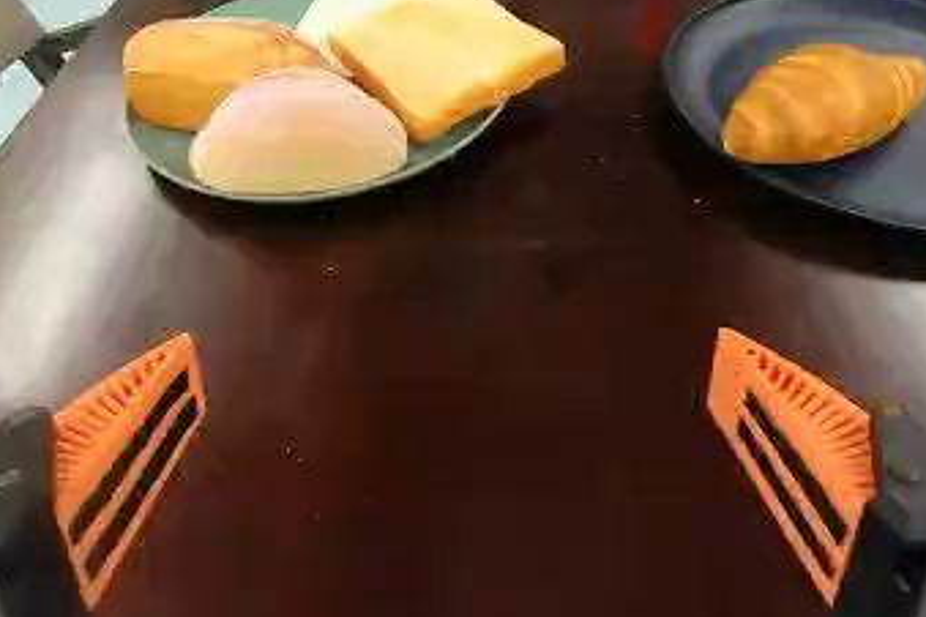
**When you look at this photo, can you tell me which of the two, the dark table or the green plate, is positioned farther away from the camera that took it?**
green plate

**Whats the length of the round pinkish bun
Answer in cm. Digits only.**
10.5

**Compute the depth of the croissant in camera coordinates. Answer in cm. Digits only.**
34.1

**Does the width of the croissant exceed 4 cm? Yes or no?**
Yes.

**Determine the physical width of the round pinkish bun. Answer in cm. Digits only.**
6.4

